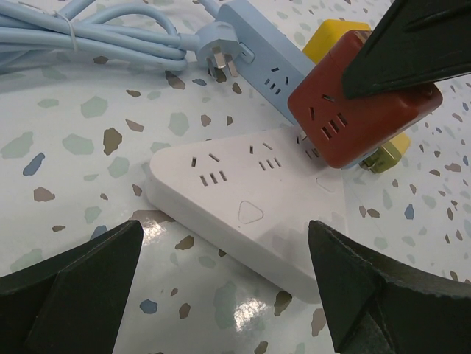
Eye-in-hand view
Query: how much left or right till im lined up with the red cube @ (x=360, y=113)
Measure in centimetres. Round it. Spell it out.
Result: Seven centimetres right.
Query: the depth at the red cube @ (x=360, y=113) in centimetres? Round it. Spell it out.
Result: Fifteen centimetres.
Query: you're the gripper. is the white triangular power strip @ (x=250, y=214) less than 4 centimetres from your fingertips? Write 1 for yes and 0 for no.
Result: 1
